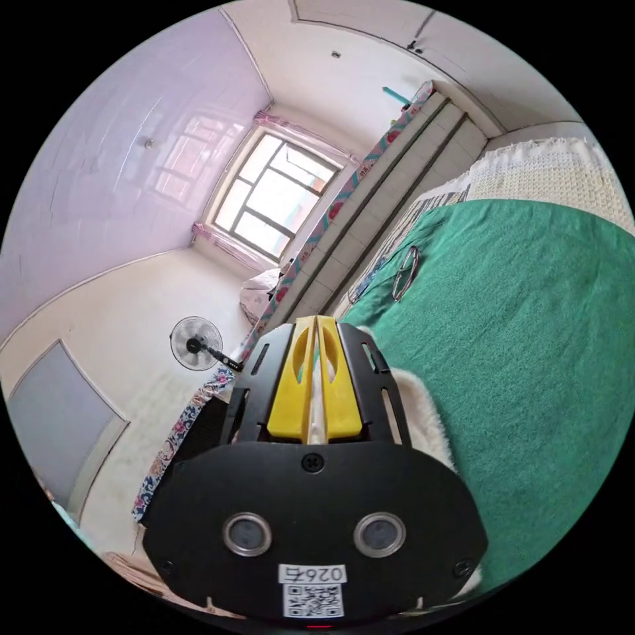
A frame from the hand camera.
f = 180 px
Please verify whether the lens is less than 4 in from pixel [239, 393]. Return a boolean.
true
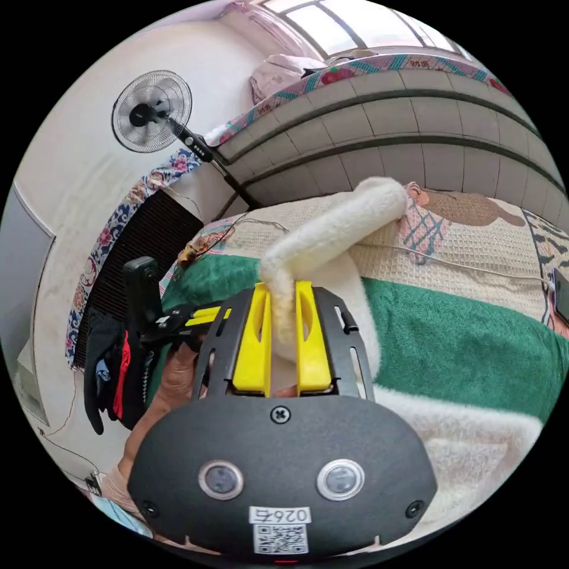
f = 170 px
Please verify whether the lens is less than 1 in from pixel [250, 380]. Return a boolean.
false
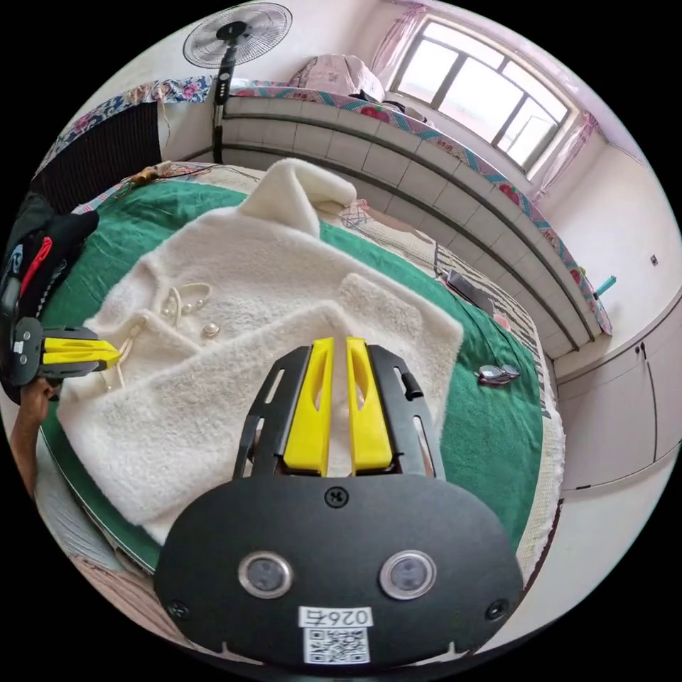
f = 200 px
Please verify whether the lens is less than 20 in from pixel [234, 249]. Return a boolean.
true
